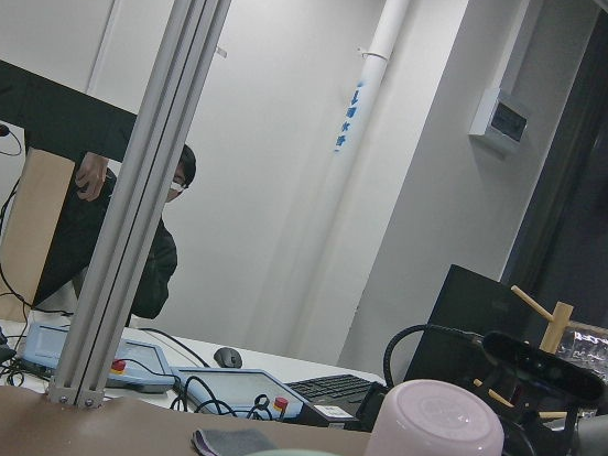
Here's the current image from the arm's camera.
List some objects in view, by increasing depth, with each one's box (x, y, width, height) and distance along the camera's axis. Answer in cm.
- black computer mouse: [214, 347, 28, 21]; 138.1 cm
- black keyboard: [286, 374, 86, 28]; 148.8 cm
- white electrical box: [469, 88, 60, 67]; 258.8 cm

